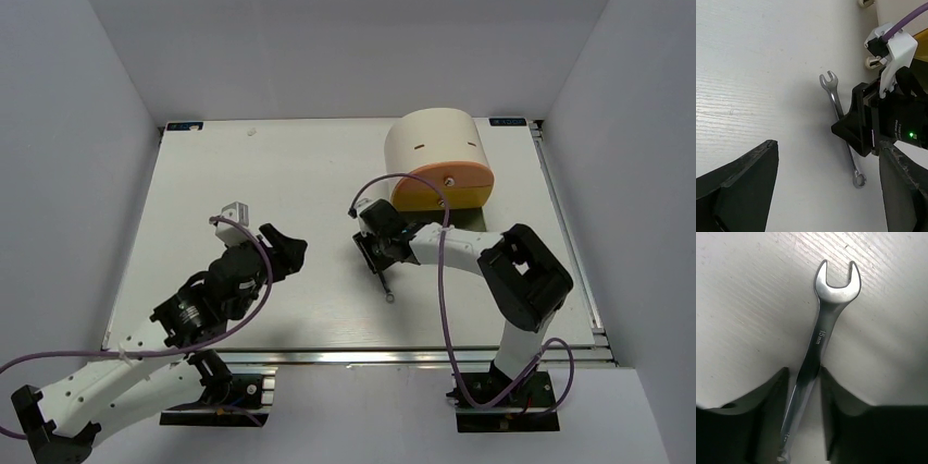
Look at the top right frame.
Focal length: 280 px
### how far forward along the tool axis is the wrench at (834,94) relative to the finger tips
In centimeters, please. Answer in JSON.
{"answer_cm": 22.2}

